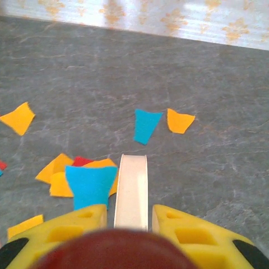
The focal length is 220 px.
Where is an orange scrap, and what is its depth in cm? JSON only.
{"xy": [179, 120], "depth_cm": 37.9}
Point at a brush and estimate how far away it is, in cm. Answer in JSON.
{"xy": [133, 191], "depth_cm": 15.9}
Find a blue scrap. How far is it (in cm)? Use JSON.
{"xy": [146, 124], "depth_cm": 36.9}
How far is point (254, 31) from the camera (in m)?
0.495
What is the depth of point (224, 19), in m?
0.482
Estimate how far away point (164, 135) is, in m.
0.360
